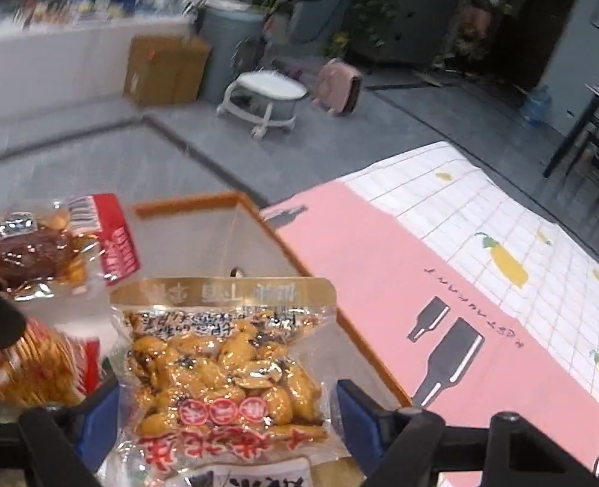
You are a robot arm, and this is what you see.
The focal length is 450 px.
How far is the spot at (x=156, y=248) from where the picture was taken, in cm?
approx. 32.1 cm
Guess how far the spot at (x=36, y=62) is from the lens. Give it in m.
approx. 1.189 m
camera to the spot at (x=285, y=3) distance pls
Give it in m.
approx. 2.232 m
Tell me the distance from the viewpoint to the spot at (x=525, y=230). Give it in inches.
approx. 31.6 in
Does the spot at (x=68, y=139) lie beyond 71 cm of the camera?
yes
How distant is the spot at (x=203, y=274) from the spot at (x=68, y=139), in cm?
approx. 110.9 cm
